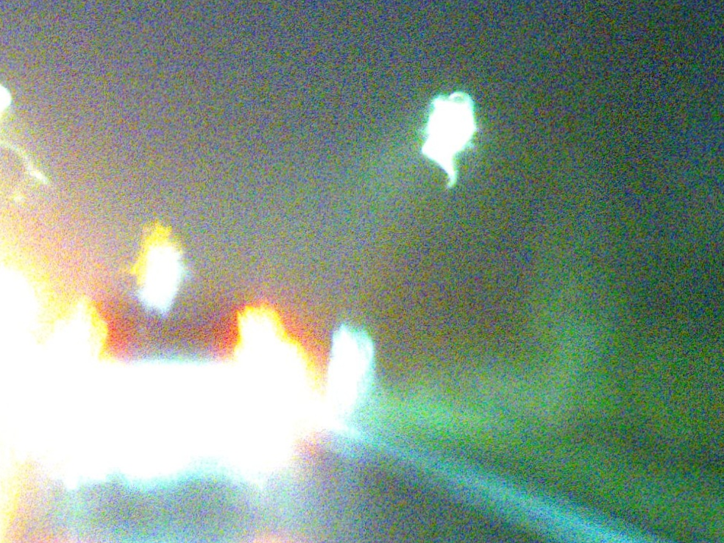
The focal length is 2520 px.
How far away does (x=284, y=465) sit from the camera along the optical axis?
15671 mm

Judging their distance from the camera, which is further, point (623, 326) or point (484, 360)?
point (484, 360)

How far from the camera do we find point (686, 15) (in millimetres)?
31573

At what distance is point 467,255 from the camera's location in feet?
134

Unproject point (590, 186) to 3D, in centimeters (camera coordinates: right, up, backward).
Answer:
(282, 104, -3118)

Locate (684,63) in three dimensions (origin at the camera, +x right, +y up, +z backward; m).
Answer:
(4.02, 2.57, -31.51)

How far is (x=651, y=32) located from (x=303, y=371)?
16.8 m

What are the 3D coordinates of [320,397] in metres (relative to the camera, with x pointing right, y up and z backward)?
(-0.26, -0.79, -15.88)

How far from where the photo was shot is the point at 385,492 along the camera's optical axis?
1555cm

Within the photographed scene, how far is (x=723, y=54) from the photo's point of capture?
31.3 m

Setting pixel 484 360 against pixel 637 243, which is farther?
pixel 484 360

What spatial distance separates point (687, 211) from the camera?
98.9ft

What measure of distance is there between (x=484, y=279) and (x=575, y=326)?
18.4 feet

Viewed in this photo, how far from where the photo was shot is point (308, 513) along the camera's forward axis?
15889 mm

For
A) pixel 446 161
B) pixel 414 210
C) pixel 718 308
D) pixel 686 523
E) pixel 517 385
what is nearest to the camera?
pixel 686 523

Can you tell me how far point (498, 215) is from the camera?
134 feet

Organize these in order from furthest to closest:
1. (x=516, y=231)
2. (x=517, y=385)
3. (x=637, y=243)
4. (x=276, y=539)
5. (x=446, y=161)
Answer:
(x=446, y=161)
(x=516, y=231)
(x=517, y=385)
(x=637, y=243)
(x=276, y=539)

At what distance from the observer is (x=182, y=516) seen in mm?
15609

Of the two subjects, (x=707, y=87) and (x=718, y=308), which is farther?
(x=707, y=87)

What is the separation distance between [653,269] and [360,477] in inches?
598

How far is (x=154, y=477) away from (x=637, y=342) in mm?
15620

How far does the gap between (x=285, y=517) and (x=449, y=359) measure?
76.6 feet

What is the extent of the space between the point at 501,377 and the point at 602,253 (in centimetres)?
560
